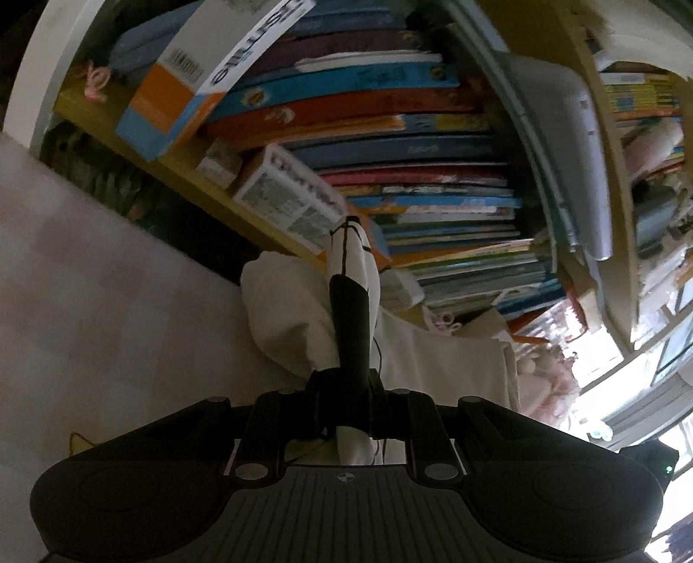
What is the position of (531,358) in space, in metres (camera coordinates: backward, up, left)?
(-0.454, -0.096, -0.293)

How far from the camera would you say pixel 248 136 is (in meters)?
0.226

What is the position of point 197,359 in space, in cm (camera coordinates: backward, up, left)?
(-17.1, -3.5, 8.7)

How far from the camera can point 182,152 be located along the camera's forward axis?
7.59 inches

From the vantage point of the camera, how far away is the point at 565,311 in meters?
0.467

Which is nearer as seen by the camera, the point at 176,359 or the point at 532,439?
the point at 532,439

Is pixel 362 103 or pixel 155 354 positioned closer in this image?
pixel 155 354

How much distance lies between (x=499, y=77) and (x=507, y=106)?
2.5 centimetres

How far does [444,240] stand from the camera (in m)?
0.345

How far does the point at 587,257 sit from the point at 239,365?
54.3 cm

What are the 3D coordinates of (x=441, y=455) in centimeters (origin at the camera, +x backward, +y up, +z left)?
(-6.5, -3.5, -2.1)

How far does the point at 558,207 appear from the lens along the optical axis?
9.90 inches

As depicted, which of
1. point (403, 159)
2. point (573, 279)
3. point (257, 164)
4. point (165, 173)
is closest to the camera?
point (165, 173)

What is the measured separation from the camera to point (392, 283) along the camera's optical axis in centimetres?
31.4

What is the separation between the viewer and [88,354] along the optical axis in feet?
0.388

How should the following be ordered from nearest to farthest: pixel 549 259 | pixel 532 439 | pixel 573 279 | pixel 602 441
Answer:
pixel 532 439
pixel 549 259
pixel 573 279
pixel 602 441

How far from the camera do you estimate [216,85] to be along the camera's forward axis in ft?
0.506

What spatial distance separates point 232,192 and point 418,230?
7.77 inches

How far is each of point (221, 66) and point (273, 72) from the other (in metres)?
0.073

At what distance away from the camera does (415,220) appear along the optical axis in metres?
0.325

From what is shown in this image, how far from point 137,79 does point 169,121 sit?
0.091 meters

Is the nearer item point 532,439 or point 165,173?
point 532,439

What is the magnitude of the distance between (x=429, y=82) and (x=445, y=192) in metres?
0.108
